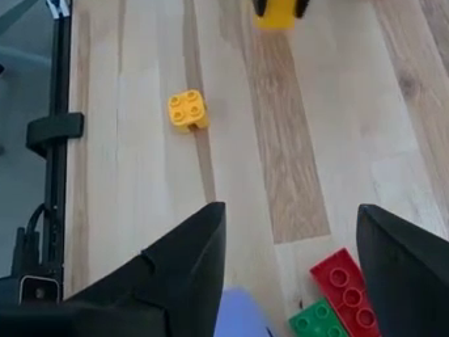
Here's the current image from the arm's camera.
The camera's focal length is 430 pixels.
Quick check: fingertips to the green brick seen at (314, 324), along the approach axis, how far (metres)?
0.142
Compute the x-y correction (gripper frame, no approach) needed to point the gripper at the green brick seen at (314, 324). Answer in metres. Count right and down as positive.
[+0.033, +0.168]
